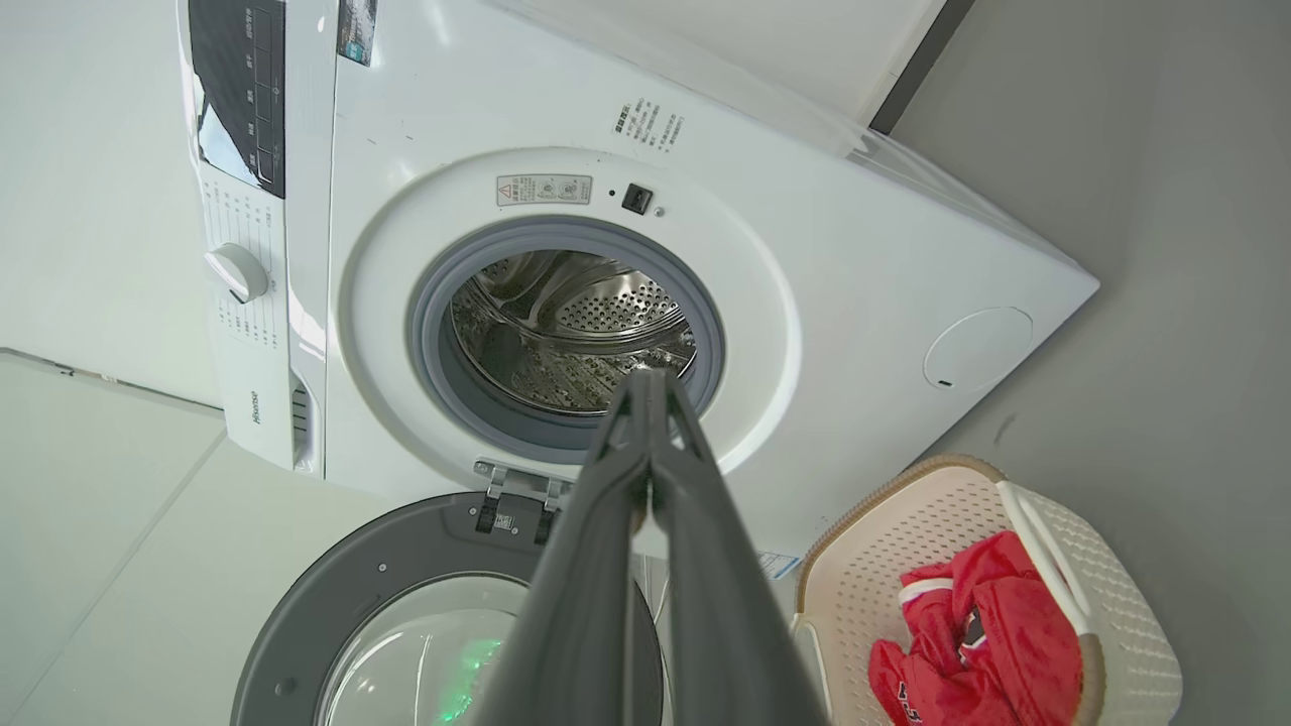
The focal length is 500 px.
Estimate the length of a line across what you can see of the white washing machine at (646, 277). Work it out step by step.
Actual size: about 82.7 cm
Endpoints: (206, 219), (1053, 331)
Size in the image = sqrt((1053 - 206)^2 + (331 - 219)^2) = 854 px
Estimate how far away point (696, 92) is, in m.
0.36
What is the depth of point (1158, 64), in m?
0.49
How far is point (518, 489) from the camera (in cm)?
65.0
